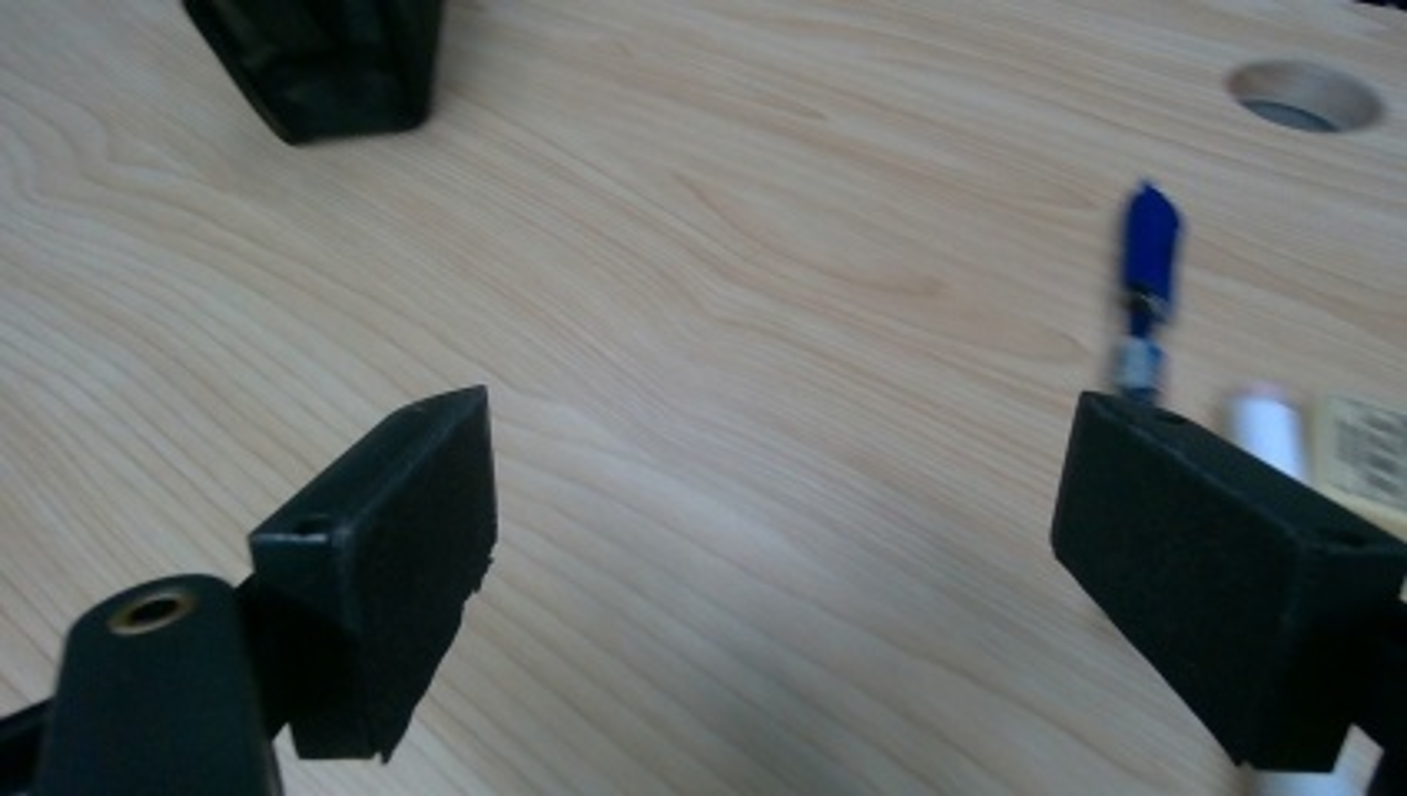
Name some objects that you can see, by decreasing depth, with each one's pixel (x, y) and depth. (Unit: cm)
- blue pen: [1153, 227], 20.8 cm
- white marker: [1262, 419], 16.6 cm

